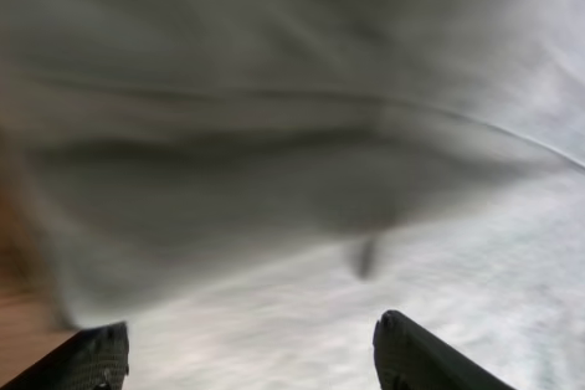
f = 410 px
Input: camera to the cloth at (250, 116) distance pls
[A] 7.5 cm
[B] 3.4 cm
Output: A
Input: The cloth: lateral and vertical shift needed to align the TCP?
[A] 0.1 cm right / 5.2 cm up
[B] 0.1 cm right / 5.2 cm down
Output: A
